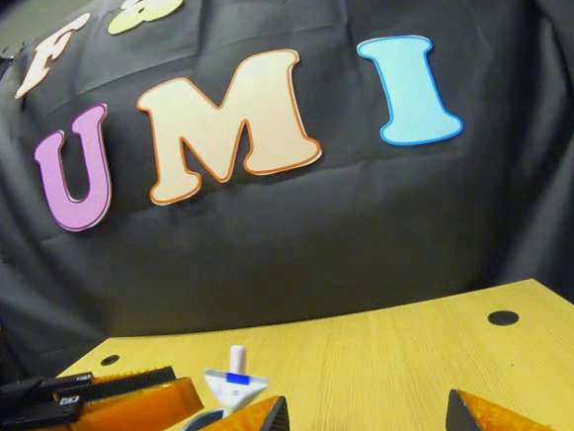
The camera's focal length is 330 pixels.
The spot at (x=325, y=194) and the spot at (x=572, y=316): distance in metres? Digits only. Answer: 0.512
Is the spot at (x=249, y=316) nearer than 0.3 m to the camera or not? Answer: No.
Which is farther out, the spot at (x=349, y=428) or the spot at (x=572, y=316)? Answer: spot at (x=572, y=316)
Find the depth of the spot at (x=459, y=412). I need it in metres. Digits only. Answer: 0.098
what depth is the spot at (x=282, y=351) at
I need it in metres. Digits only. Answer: 0.502
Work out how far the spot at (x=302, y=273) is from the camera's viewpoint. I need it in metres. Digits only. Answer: 0.628
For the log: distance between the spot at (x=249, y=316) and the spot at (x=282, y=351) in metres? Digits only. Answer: 0.173
